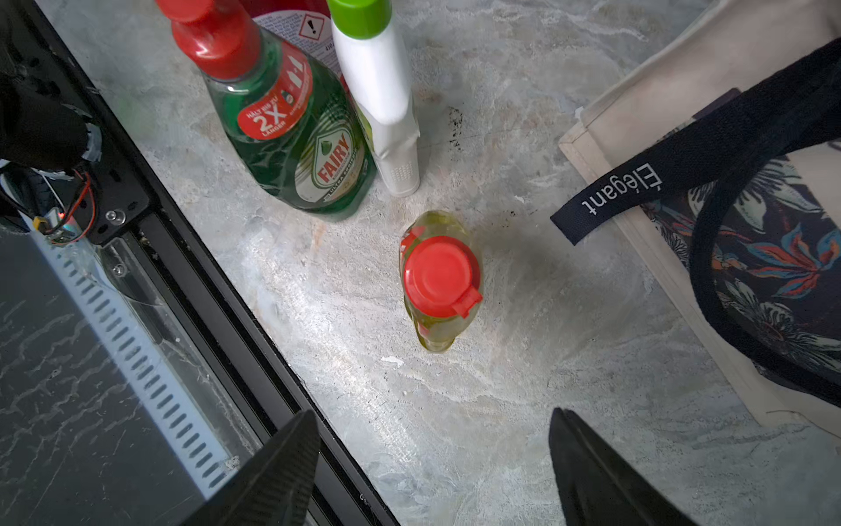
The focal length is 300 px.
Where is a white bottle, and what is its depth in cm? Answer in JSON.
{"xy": [369, 42], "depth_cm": 14.8}
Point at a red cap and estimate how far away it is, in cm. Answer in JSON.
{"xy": [214, 30], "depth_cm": 11.4}
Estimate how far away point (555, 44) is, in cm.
33.2
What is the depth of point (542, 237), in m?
0.314
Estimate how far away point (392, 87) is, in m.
0.164
